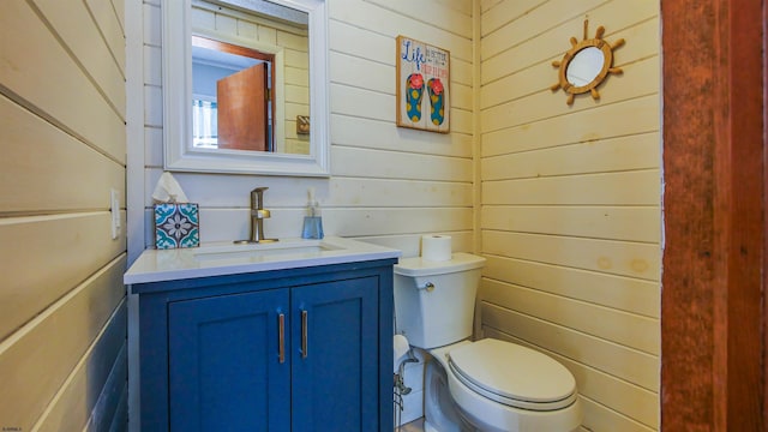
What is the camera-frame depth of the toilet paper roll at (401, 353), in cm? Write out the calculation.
Edges: (397, 334), (397, 372)
True size across the view ~ 15.1 cm
Size in the image = 372 - 334 = 38 px
Focal length ~ 340 px
Distance from the camera = focal length * true size / size in the image = 340 * 15.1 / 38 = 135.1 cm
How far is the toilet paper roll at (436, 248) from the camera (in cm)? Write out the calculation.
Edges: (420, 248), (452, 248)
True size across the view ~ 14.9 cm
Size in the image = 452 - 420 = 32 px
Distance from the camera = focal length * true size / size in the image = 340 * 14.9 / 32 = 158.3 cm
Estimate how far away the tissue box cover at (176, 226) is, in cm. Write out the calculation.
Edges: (176, 203), (176, 248)
True size across the view ~ 15.1 cm
Size in the image = 248 - 203 = 45 px
Distance from the camera = focal length * true size / size in the image = 340 * 15.1 / 45 = 114.1 cm
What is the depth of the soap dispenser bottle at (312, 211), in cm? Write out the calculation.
Edges: (312, 189), (305, 239)
True size across the view ~ 20.8 cm
Size in the image = sqrt((312 - 305)**2 + (239 - 189)**2) = 50 px
Distance from the camera = focal length * true size / size in the image = 340 * 20.8 / 50 = 141.4 cm
